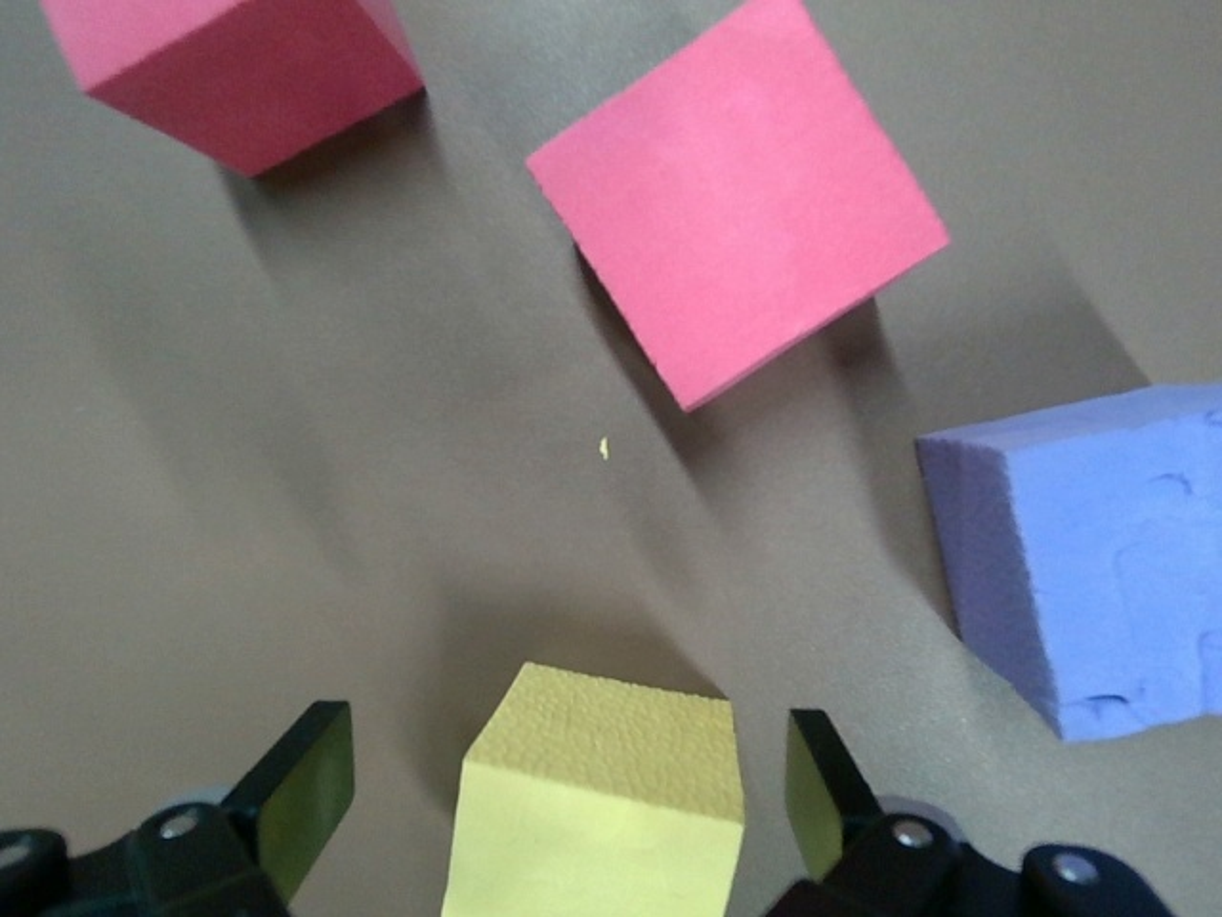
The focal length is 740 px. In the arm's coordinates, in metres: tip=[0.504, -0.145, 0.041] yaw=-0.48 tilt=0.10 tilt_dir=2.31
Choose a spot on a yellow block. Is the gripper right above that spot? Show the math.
Yellow block: pixel (600, 797)
Going straight down, the gripper lands at: (570, 746)
Error right in the picture ≈ 0.008 m
Error up in the picture ≈ -0.006 m
Picture right, in the arm's axes = (cos(yaw), sin(yaw)) = (cos(-0.48), sin(-0.48)) = (0.887, -0.462)
Picture up, in the arm's axes = (-sin(yaw), cos(yaw)) = (0.462, 0.887)
Move = error right · picture right + error up · picture up = 0.008 · (0.887, -0.462) + (-0.006) · (0.462, 0.887) = (0.004, -0.009) m
New position = tip + move = (0.504, -0.145) + (0.004, -0.009) = (0.508, -0.154) m
Length of the move = √(0.004² + (-0.009)²) = 0.010 m
Lined up (within 0.02 m)? 0.010 < 0.02, so yes
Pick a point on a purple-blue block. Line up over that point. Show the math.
Purple-blue block: pixel (1075, 511)
Going straight down, the gripper lands at: (570, 746)
Error right in the picture ≈ 0.100 m
Error up in the picture ≈ 0.053 m
Picture right, in the arm's axes = (cos(yaw), sin(yaw)) = (cos(-0.48), sin(-0.48)) = (0.887, -0.462)
Picture up, in the arm's axes = (-sin(yaw), cos(yaw)) = (0.462, 0.887)
Move = error right · picture right + error up · picture up = 0.100 · (0.887, -0.462) + 0.053 · (0.462, 0.887) = (0.113, 0.001) m
New position = tip + move = (0.504, -0.145) + (0.113, 0.001) = (0.617, -0.144) m
Length of the move = √(0.113² + 0.001²) = 0.113 m
Lined up before moving (within 0.02 m)? 0.113 ≥ 0.02, so no
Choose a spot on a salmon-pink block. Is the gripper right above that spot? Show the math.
Salmon-pink block: pixel (736, 195)
Going straight down, the gripper lands at: (570, 746)
Error right in the picture ≈ 0.037 m
Error up in the picture ≈ 0.114 m
Picture right, in the arm's axes = (cos(yaw), sin(yaw)) = (cos(-0.48), sin(-0.48)) = (0.887, -0.462)
Picture up, in the arm's axes = (-sin(yaw), cos(yaw)) = (0.462, 0.887)
Move = error right · picture right + error up · picture up = 0.037 · (0.887, -0.462) + 0.114 · (0.462, 0.887) = (0.085, 0.084) m
New position = tip + move = (0.504, -0.145) + (0.085, 0.084) = (0.589, -0.061) m
Length of the move = √(0.085² + 0.084²) = 0.120 m
Lined up (within 0.02 m)? 0.120 ≥ 0.02, so no
